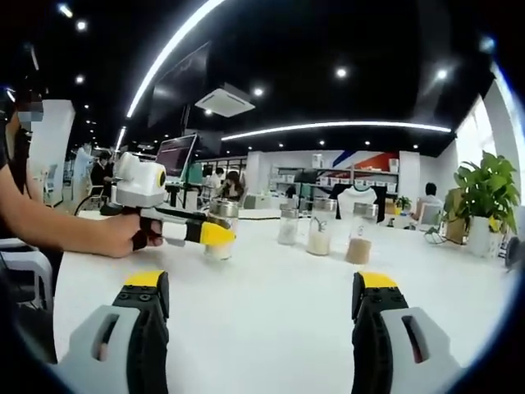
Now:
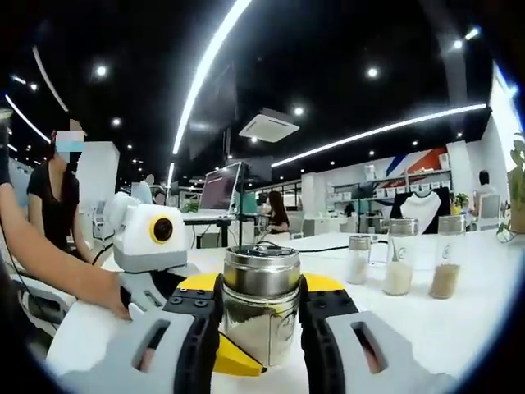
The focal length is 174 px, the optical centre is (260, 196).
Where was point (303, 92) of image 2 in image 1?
[268, 76]
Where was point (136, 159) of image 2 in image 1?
[90, 120]
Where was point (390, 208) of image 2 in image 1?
[329, 195]
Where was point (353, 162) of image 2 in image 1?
[302, 148]
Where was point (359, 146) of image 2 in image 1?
[311, 134]
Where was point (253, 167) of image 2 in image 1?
[204, 138]
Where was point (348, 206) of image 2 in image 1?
[290, 188]
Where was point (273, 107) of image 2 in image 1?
[234, 84]
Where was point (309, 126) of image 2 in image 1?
[265, 108]
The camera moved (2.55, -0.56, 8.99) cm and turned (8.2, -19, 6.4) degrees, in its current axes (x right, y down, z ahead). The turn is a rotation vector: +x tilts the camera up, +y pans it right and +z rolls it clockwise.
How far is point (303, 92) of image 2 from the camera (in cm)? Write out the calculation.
Same point in image 1: (268, 76)
Lens distortion: too large to triangulate
Depth by eye ≈ 253.8 cm
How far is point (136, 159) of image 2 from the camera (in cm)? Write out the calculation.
Same point in image 1: (90, 120)
Lens distortion: too large to triangulate
Depth by eye ≈ 495.8 cm
